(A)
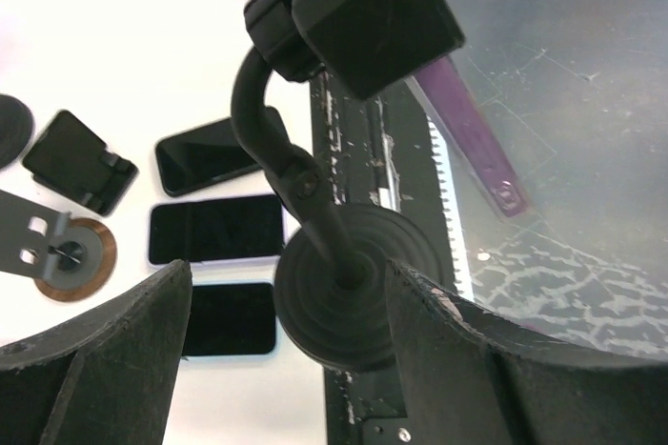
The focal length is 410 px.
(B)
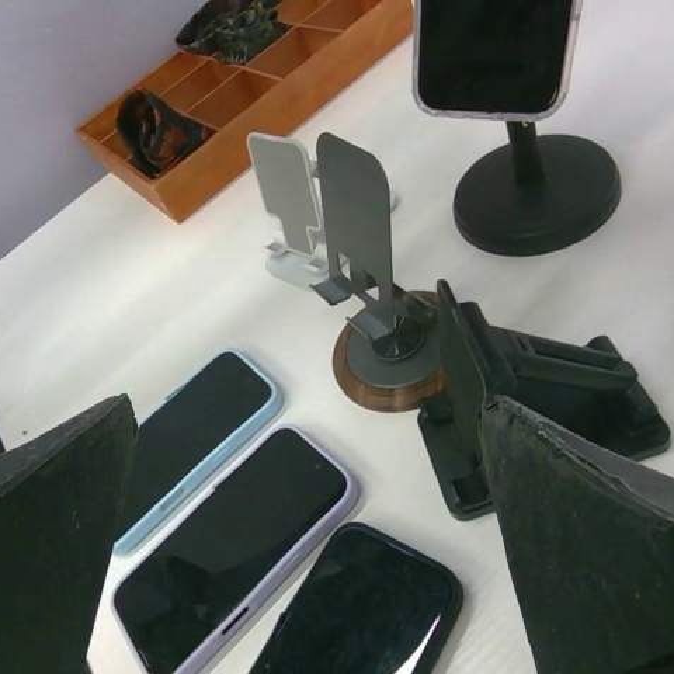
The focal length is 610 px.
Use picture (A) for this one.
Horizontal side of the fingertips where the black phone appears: left
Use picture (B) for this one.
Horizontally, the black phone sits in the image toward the right.
